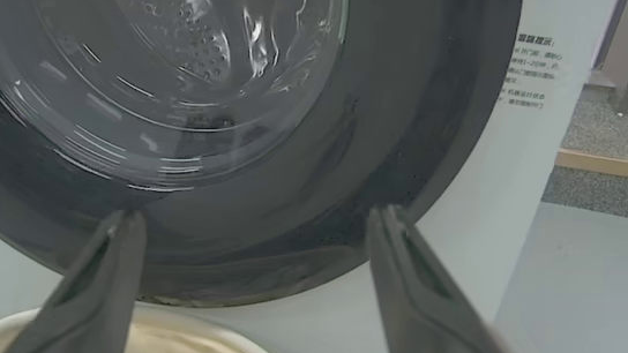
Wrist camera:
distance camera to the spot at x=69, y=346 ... 7.5 cm.
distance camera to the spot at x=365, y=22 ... 35.6 cm.
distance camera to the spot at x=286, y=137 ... 42.5 cm.
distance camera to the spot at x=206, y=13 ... 42.8 cm.
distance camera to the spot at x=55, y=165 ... 45.2 cm.
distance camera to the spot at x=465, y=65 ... 33.9 cm.
